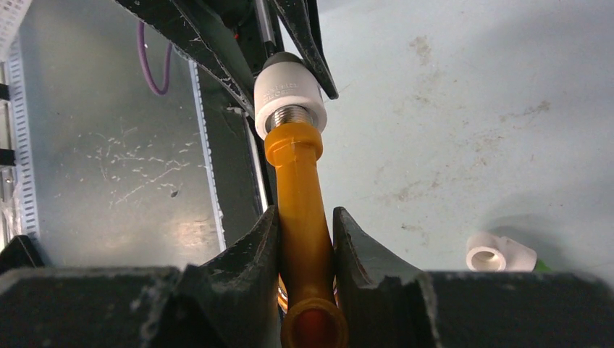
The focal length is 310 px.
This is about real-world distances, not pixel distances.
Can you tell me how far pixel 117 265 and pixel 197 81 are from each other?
30.1 centimetres

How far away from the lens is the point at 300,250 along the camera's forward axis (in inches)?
4.43

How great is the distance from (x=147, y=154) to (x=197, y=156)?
0.088 m

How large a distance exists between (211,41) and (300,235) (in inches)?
4.10

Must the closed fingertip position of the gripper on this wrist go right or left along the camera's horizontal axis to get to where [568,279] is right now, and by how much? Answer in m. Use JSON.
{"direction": "right", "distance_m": 0.028}

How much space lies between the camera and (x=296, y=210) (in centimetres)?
12.0

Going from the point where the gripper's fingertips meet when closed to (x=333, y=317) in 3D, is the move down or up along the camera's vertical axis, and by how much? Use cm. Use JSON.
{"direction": "down", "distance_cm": 2.7}

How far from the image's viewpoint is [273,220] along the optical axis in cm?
12.0

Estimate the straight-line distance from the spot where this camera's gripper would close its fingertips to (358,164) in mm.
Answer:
239

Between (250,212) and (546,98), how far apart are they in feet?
1.194

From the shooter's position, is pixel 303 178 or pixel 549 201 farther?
pixel 549 201

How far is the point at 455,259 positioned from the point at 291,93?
290 millimetres

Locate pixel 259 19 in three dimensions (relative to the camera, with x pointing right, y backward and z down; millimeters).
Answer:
(-67, -417, -209)

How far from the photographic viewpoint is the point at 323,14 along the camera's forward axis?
0.403 metres

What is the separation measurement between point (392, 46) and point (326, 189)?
191 millimetres

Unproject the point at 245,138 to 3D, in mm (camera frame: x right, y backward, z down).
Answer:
(-85, -418, -48)

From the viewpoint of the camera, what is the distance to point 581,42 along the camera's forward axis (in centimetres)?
32.2

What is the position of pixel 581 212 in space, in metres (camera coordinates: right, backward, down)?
(0.277, -0.313, 0.039)

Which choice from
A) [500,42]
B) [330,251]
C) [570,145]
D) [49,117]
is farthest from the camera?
[49,117]

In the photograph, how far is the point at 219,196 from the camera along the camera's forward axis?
423 mm

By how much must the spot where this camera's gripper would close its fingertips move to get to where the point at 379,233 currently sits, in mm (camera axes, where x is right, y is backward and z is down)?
(82, -215, 51)

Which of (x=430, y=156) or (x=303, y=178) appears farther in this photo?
(x=430, y=156)

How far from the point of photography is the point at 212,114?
43.4cm

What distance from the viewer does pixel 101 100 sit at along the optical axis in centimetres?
49.6

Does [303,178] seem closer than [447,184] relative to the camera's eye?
Yes

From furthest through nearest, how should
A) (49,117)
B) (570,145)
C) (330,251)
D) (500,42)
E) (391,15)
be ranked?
(49,117) → (391,15) → (500,42) → (570,145) → (330,251)

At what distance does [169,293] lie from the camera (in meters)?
0.037
